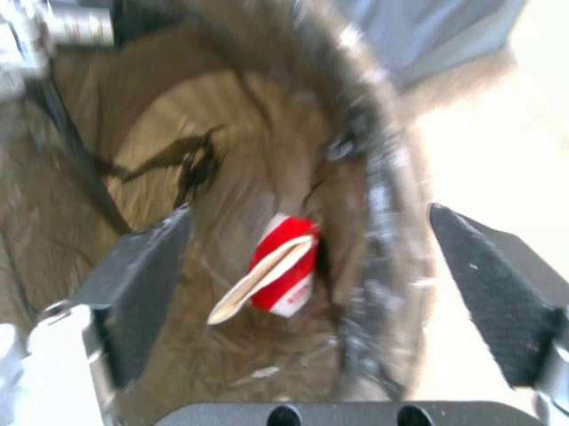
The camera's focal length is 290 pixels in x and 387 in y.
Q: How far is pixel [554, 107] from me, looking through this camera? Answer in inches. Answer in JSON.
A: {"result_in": 23.2}
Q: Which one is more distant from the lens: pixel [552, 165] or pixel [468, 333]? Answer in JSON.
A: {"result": "pixel [552, 165]"}
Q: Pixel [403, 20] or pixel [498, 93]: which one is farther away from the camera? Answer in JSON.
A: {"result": "pixel [498, 93]"}
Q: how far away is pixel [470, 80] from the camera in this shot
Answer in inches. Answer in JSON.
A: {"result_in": 25.7}
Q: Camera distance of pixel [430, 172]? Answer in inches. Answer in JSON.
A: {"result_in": 22.7}
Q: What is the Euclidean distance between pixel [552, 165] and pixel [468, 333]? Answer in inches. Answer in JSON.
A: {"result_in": 12.4}
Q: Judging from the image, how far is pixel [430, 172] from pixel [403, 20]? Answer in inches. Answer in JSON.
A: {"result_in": 8.8}
